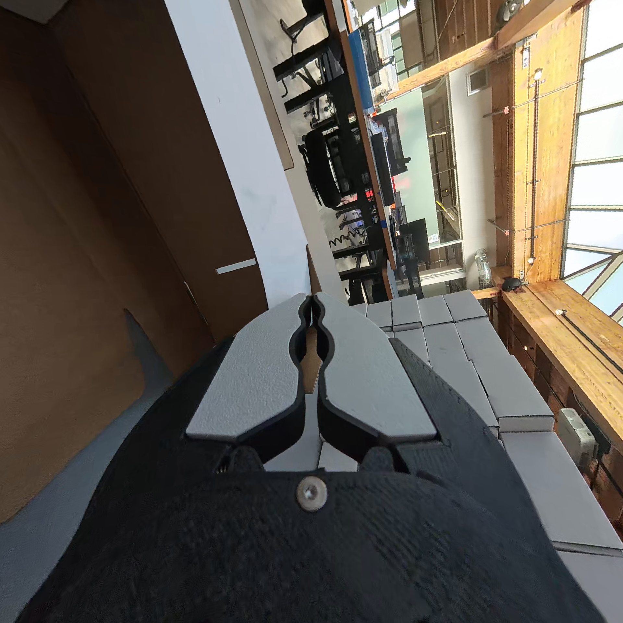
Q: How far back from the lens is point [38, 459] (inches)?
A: roughly 4.3 in
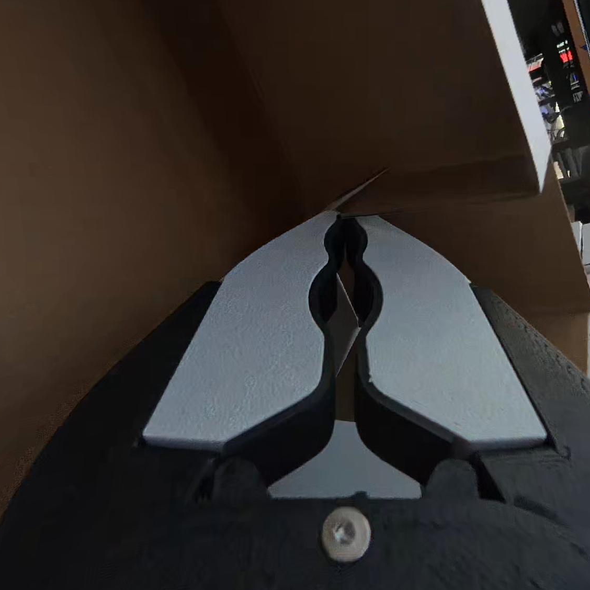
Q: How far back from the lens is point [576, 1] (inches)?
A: roughly 45.2 in
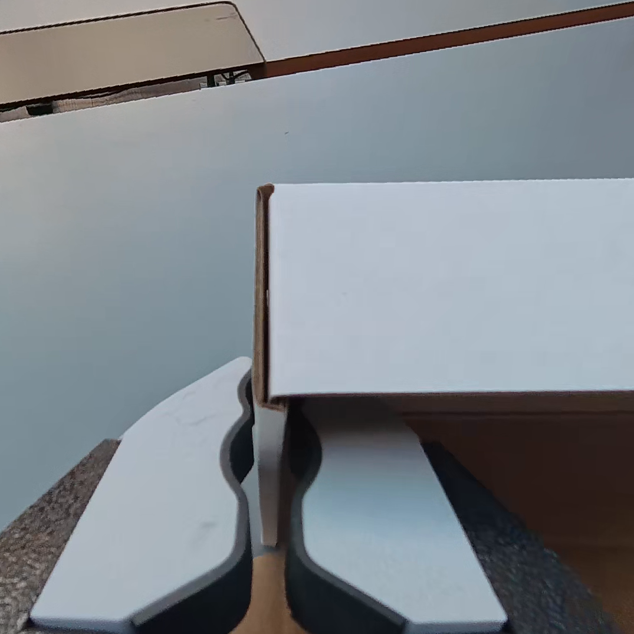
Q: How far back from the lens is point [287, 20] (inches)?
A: roughly 15.4 in
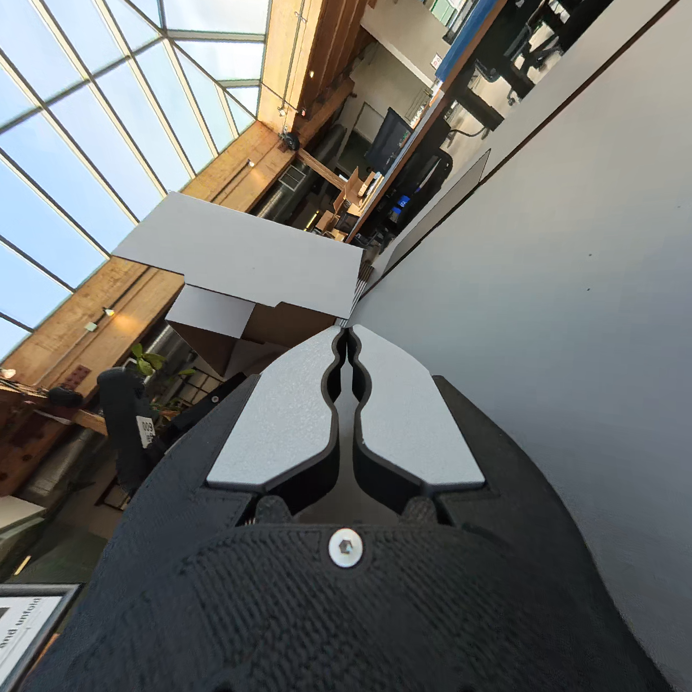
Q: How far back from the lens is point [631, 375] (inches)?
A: roughly 4.1 in
